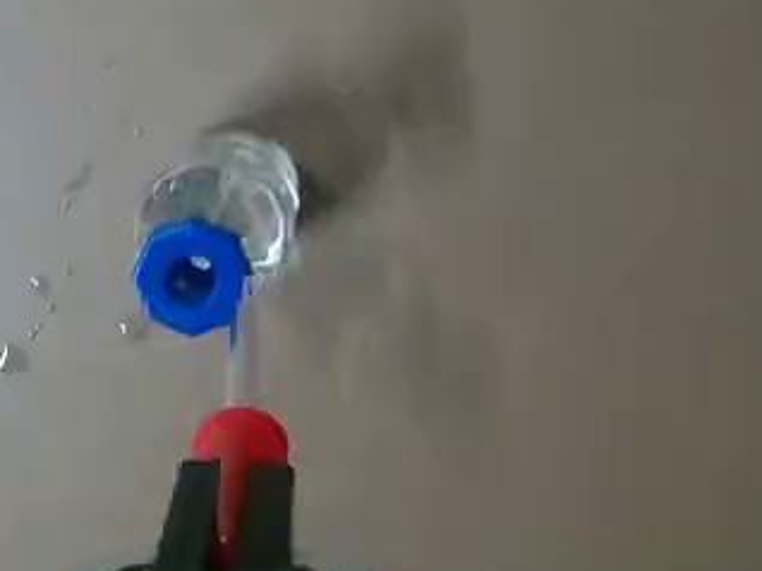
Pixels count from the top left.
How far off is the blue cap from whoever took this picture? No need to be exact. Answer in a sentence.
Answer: The distance between the lens and the blue cap is 29 centimeters.
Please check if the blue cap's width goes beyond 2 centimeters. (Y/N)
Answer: Y
